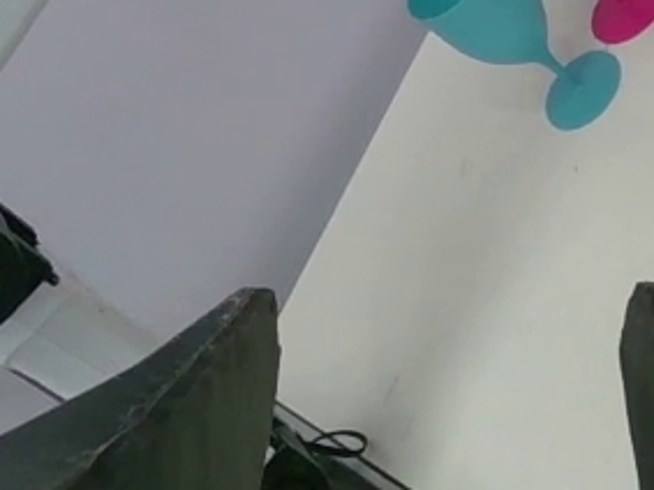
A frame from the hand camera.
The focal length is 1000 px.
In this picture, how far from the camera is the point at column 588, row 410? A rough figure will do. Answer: 65 cm
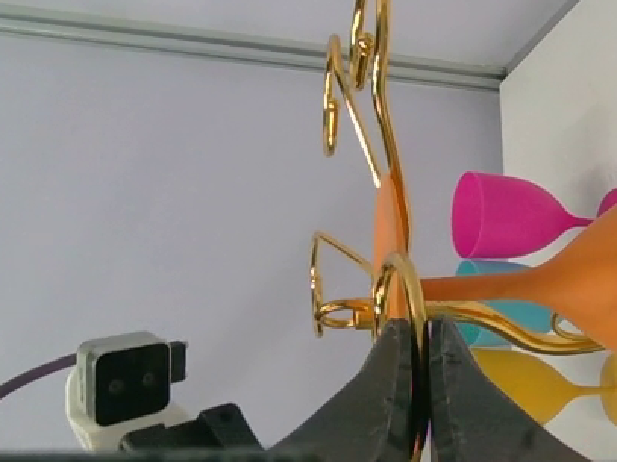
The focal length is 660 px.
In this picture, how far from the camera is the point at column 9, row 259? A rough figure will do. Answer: 85 cm
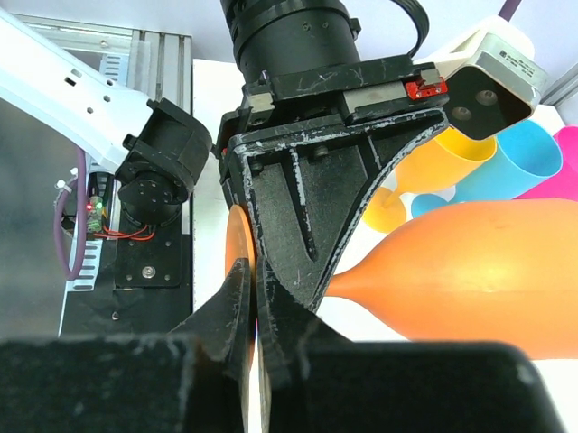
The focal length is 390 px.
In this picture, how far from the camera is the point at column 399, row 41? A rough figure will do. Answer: 66 cm
